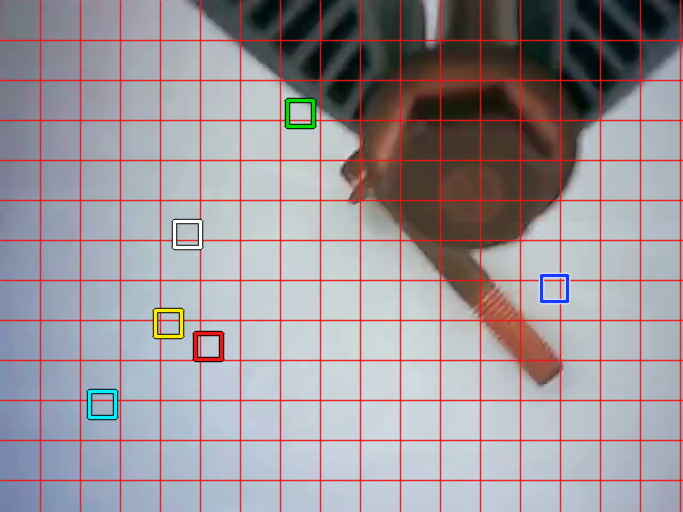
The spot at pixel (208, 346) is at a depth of 28.8 centimetres.
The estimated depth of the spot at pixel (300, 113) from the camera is 29.3 centimetres.
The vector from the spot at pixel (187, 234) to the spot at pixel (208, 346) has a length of 6.9 centimetres.
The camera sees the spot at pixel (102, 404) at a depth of 28.7 centimetres.
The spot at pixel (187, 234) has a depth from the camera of 29.3 centimetres.
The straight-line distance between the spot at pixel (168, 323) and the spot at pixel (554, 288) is 23.0 centimetres.
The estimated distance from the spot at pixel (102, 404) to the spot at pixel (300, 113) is 21.0 centimetres.
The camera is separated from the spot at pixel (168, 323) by 28.9 centimetres.
